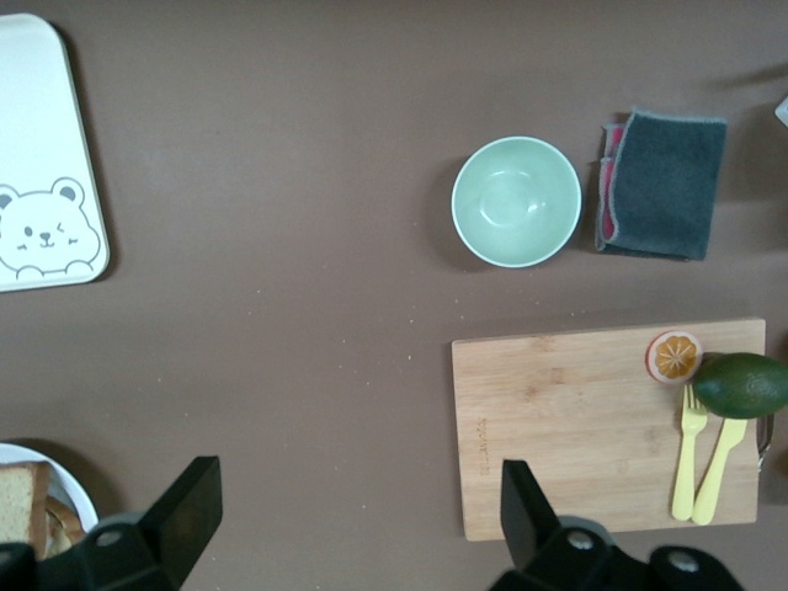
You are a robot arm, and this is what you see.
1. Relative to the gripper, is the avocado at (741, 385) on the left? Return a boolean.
False
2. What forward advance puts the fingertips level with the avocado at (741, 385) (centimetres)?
27.5
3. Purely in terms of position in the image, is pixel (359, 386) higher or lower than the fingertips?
Higher
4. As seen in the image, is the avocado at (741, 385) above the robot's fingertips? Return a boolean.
True
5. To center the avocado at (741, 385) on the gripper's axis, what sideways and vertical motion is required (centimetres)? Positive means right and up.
[33.9, -5.6]
